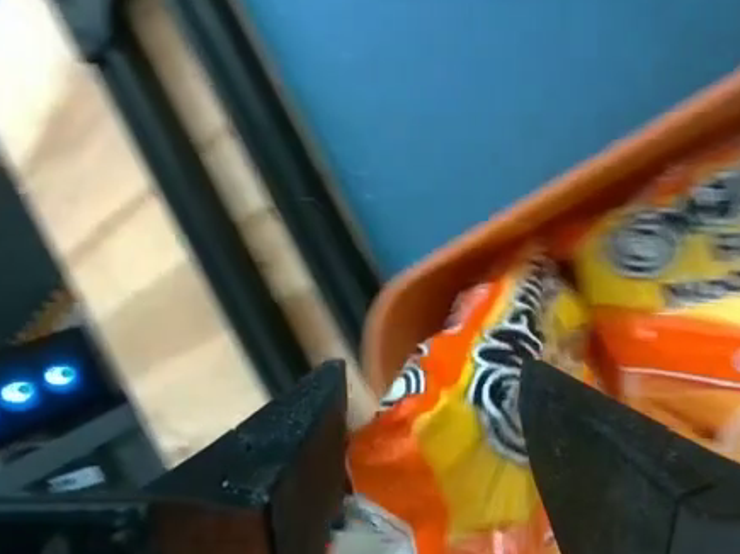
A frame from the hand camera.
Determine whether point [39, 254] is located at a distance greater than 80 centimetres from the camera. yep
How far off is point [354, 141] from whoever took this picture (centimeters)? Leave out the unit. 23.6
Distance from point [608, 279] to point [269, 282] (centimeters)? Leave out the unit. 16.0
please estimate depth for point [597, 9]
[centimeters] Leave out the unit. 18.5
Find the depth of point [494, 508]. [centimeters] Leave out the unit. 11.4
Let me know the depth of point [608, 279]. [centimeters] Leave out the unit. 16.0
